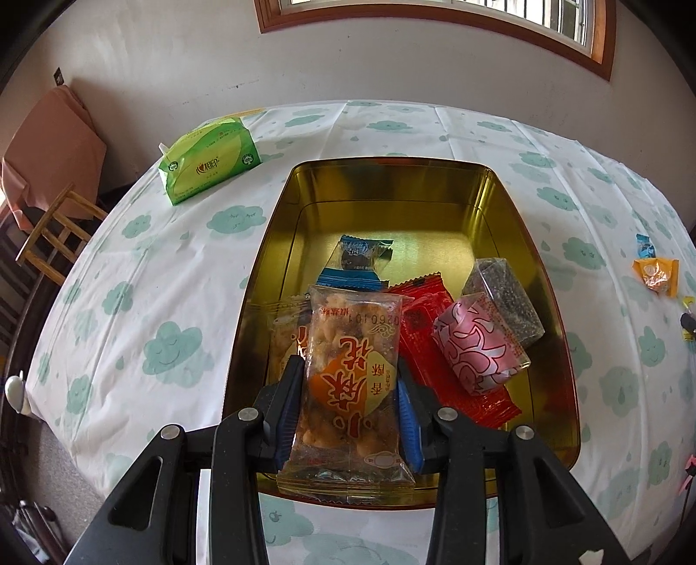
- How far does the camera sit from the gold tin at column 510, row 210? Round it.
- ~17 cm.
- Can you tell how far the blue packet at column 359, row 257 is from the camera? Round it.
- ~18 cm.
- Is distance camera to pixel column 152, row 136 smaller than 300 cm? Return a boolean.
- True
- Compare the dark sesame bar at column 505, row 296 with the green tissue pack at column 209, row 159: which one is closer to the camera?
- The dark sesame bar.
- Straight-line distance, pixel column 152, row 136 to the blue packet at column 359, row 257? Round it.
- ~185 cm.
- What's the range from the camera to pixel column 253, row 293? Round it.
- ~15 cm.
